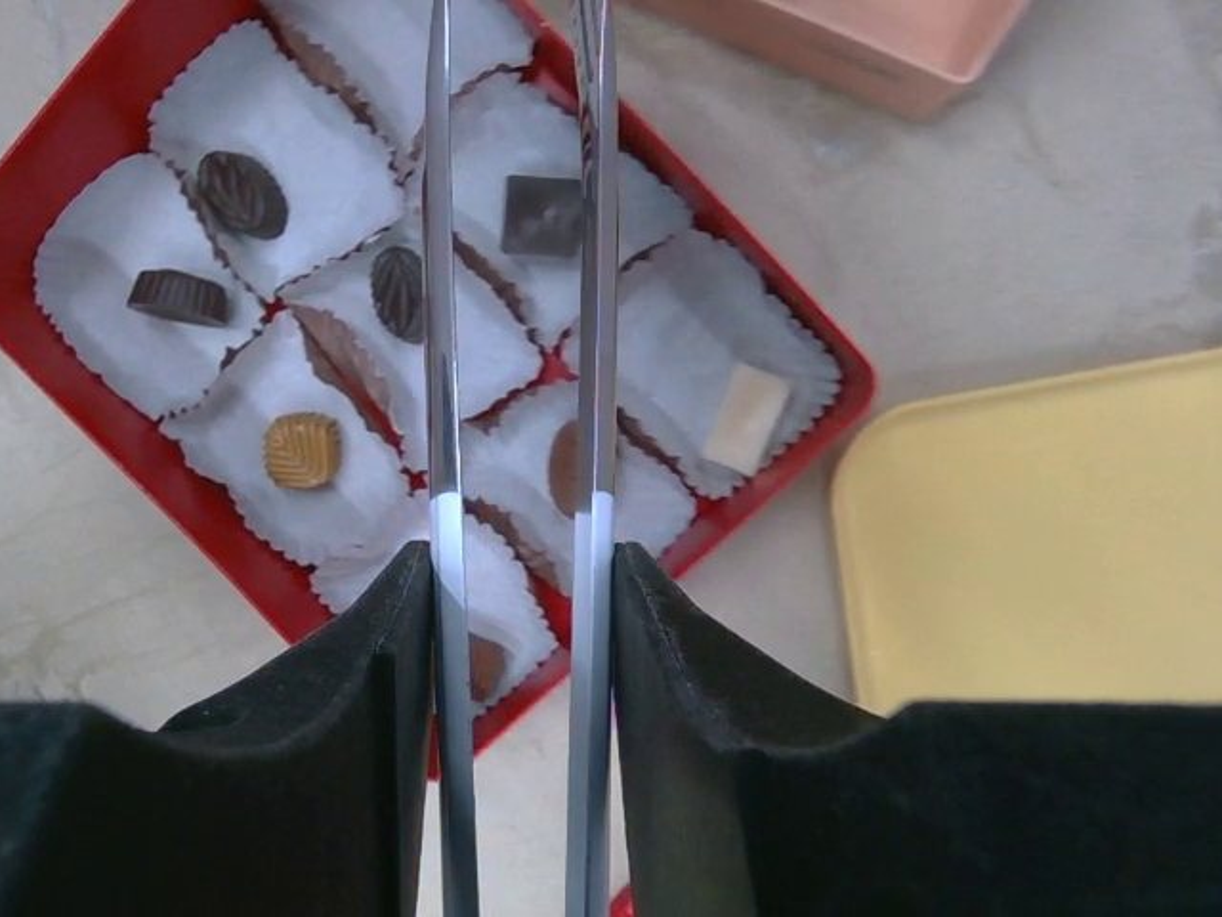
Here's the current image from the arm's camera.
**Question:** Would turning the camera left swing it toward or away from the red box at x=88, y=128?
(A) away from
(B) toward
**Answer:** B

**Question:** A hand reaching in from which edge of the photo is less likely to knock the yellow tray at x=1083, y=514, right or left?
(A) right
(B) left
**Answer:** B

**Question:** If each half of the frame held a separate inventory, which half's inventory, left or right, would be missing the yellow tray at x=1083, y=514?
(A) right
(B) left
**Answer:** B

**Question:** If the two vertical halves of the frame changed places, would the part of the red box at x=88, y=128 be found to the left of the centre line?
(A) no
(B) yes
**Answer:** A

